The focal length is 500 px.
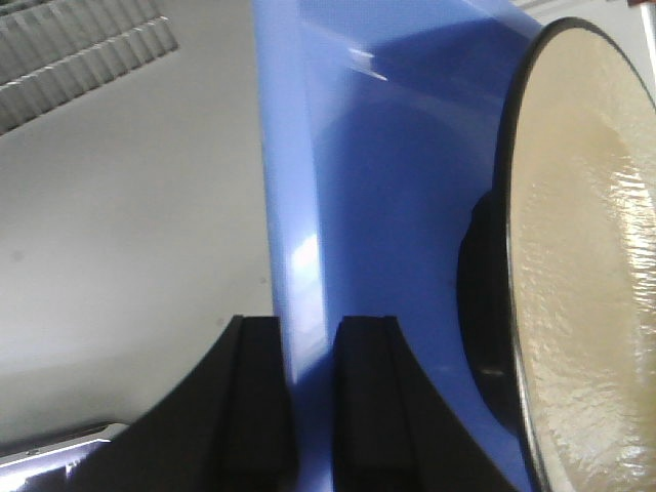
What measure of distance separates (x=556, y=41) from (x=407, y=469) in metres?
0.16

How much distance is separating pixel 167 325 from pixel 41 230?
0.31m

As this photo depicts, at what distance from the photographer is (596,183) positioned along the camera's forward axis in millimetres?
238

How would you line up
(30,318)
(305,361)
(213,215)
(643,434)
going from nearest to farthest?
1. (305,361)
2. (643,434)
3. (30,318)
4. (213,215)

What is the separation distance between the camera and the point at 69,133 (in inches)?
44.86

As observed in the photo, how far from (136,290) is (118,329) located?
9.3 centimetres

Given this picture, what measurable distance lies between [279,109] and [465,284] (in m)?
0.12

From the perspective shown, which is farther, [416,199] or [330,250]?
[416,199]

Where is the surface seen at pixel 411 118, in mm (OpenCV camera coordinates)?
(45, -48, 231)

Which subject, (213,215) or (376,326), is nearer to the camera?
(376,326)

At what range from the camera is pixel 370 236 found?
202 mm

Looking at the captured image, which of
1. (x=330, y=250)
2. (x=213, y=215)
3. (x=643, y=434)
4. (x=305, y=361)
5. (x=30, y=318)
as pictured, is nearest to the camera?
(x=305, y=361)

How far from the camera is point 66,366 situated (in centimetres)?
97.0

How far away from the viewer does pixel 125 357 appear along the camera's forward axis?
1026 millimetres

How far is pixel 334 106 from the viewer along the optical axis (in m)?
0.20

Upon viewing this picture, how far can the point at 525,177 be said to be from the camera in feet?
0.62

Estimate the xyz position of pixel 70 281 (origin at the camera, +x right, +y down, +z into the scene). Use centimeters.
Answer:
(-47.3, 11.3, 100.3)

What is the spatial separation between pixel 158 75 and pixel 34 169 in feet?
1.11

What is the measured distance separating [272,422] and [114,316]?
110.6 cm

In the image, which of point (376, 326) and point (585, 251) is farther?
point (585, 251)

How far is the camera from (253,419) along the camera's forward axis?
8.1 centimetres

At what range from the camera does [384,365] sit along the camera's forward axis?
0.09 meters

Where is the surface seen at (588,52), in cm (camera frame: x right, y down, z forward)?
(11.1, -6.8, 20.4)
